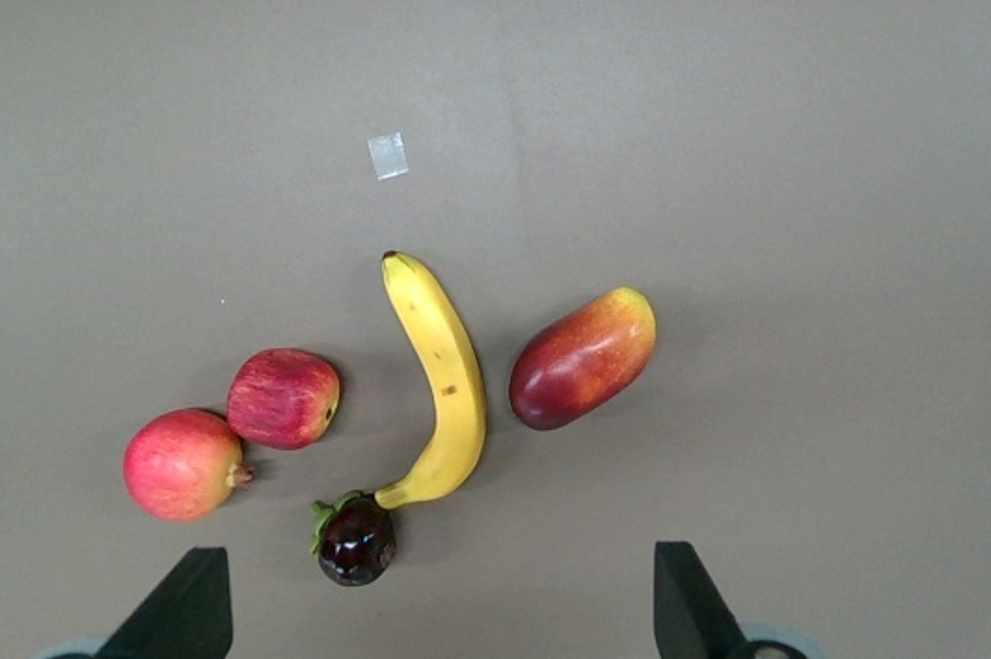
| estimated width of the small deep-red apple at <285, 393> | 7 centimeters |
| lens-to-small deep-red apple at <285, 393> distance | 49 centimeters |
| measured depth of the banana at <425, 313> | 51 centimeters |
